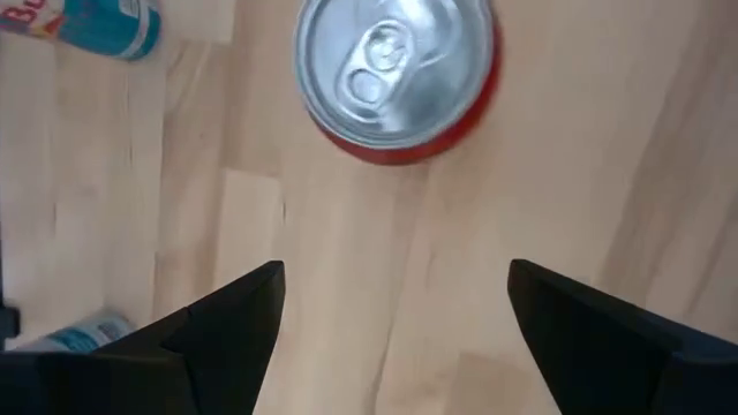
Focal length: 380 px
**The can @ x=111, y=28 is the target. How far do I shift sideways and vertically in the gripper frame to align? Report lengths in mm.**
Shift 155 millimeters to the left and 78 millimeters up.

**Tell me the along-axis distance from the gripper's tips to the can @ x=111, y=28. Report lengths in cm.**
13.7 centimeters along the approach axis.

